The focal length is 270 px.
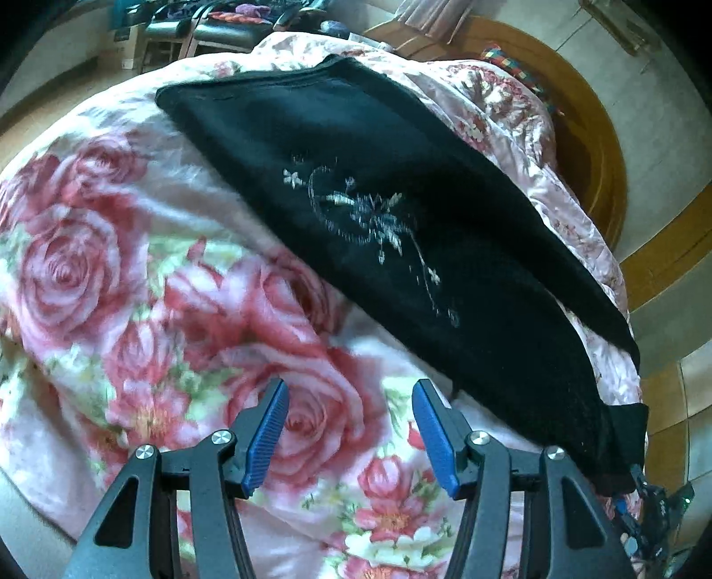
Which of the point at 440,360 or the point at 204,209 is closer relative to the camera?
the point at 204,209

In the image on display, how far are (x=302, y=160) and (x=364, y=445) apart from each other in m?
0.177

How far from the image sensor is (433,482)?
140 mm

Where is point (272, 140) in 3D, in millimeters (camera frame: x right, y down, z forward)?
(-50, -110, 147)

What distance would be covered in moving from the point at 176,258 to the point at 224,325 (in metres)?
0.044

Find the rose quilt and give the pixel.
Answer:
(89, 267)

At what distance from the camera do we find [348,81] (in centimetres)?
21.4

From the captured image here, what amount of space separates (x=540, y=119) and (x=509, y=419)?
1.492 m

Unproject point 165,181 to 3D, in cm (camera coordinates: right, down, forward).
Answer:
(-10.7, -7.6, 11.9)

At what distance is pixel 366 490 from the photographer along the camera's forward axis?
5.34 inches

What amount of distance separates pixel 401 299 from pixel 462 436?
100 mm

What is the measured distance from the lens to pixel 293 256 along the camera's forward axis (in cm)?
14.8

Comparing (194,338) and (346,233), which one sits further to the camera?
(346,233)

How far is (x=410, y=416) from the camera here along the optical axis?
0.147 meters

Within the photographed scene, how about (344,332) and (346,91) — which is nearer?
(344,332)

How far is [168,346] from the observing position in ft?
0.353

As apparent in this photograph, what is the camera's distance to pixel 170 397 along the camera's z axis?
103 mm

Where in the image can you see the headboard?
(592,147)

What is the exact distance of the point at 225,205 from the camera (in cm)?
13.7
